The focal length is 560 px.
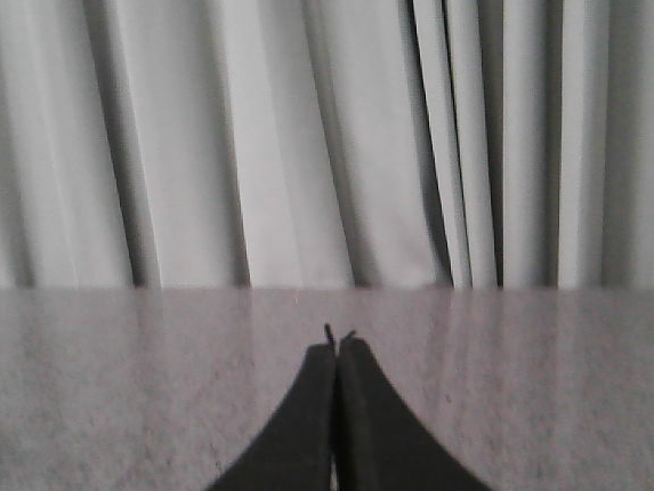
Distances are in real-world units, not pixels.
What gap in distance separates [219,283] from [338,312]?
0.20 meters

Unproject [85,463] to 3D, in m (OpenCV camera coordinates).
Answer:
(-0.144, 0.129, 0.343)

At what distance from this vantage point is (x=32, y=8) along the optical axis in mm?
658

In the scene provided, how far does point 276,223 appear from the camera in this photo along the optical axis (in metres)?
0.67

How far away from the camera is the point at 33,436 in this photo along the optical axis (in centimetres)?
37.9

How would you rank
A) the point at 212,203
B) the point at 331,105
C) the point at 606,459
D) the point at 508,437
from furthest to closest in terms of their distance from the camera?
1. the point at 212,203
2. the point at 331,105
3. the point at 508,437
4. the point at 606,459

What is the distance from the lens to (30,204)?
77.7 cm

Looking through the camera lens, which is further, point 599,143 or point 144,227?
point 144,227

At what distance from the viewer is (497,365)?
0.43m

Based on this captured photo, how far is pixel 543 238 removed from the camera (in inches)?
24.74

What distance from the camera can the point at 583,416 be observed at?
13.94 inches

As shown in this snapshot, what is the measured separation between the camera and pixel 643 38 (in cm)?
56.5

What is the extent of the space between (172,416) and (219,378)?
60mm

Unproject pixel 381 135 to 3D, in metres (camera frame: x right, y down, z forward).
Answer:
(0.063, -0.127, 0.641)

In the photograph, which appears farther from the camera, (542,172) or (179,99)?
(179,99)

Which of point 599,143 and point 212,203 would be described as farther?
point 212,203

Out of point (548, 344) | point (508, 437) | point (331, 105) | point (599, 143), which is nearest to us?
point (508, 437)

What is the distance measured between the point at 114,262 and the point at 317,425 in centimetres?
70.2

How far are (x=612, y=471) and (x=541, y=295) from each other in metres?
0.31

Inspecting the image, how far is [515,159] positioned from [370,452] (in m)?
0.58

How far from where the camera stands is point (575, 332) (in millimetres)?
483

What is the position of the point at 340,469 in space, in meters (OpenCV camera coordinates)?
(0.002, 0.035, 0.090)

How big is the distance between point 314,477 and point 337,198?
607 mm
